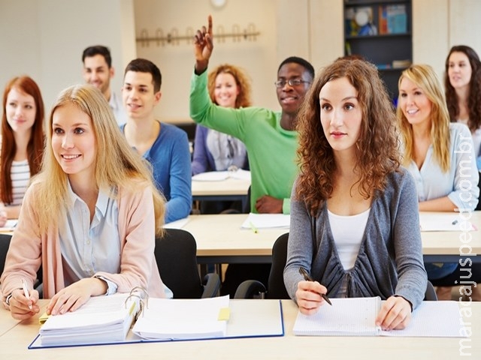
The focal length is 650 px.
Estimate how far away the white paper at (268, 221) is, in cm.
308.0
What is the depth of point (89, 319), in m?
1.707
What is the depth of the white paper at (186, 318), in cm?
179.0
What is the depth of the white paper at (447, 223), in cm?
290.4
